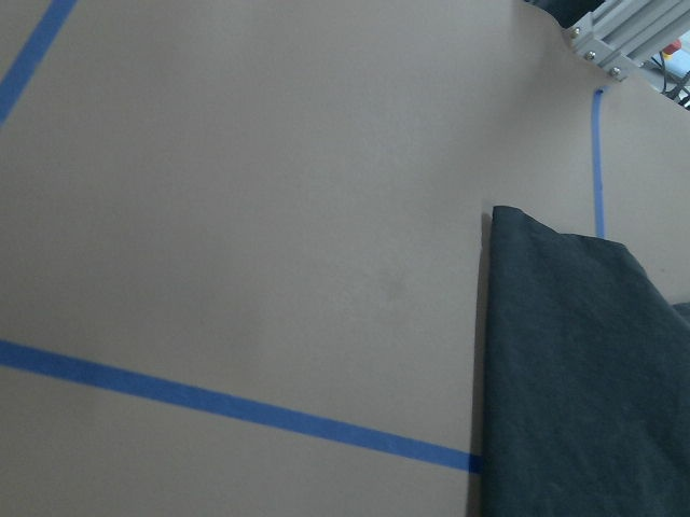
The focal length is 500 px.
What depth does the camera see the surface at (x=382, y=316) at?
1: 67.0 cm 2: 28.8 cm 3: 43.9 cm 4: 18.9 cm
2

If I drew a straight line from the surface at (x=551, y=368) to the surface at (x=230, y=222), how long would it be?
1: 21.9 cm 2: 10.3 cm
1

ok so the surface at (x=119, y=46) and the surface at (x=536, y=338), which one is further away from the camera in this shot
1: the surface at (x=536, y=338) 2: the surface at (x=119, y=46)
1

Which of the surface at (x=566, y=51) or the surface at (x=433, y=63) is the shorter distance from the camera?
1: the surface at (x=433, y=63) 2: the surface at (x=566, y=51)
1

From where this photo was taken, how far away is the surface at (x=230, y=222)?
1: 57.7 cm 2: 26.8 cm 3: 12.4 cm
2

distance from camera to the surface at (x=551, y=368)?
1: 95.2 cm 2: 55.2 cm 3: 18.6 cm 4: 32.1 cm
4

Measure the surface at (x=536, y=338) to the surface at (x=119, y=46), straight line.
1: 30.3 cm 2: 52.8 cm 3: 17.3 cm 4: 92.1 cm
1

